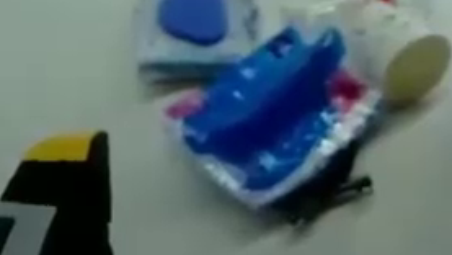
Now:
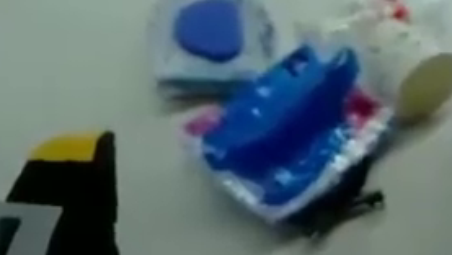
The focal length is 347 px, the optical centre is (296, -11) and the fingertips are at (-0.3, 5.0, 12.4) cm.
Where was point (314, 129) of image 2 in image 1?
[298, 112]
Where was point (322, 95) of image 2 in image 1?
[306, 77]
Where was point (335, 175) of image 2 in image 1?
[321, 160]
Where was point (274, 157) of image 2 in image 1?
[258, 141]
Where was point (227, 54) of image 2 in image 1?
[211, 38]
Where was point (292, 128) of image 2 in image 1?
[275, 110]
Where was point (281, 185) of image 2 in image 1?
[265, 170]
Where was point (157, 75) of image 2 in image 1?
[141, 59]
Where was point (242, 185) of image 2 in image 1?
[224, 169]
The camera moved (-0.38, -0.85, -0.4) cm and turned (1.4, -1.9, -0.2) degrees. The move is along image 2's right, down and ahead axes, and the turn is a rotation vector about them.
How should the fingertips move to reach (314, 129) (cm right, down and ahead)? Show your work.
Match in image 1: (298, 112)
Lens distortion: small
Corrected for the turn = (298, 112) rotated by (-1.4, 1.9, 0.2) degrees = (309, 122)
Disparity in y = 122 - 129 = -7 px, too small to triangulate
Depth ≈ 23.3 cm
Right of the camera ≈ 1.3 cm
Down from the camera ≈ 10.0 cm
From the fingertips = (right, down, depth) - fingertips = (1.3, 10.0, 23.3) - (-0.3, 5.0, 12.4) = (1.6, 5.0, 10.9) cm
If I closed now, would that point be between the fingertips? no
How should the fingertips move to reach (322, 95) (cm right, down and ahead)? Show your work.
Match in image 1: (306, 77)
Lens distortion: small
Corrected for the turn = (306, 77) rotated by (-1.4, 1.9, 0.2) degrees = (317, 86)
Disparity in y = 86 - 95 = -9 px, too small to triangulate
Depth ≈ 23.6 cm
Right of the camera ≈ 1.8 cm
Down from the camera ≈ 7.5 cm
From the fingertips = (right, down, depth) - fingertips = (1.8, 7.5, 23.6) - (-0.3, 5.0, 12.4) = (2.1, 2.5, 11.2) cm
If I closed now, would that point be between the fingertips? no
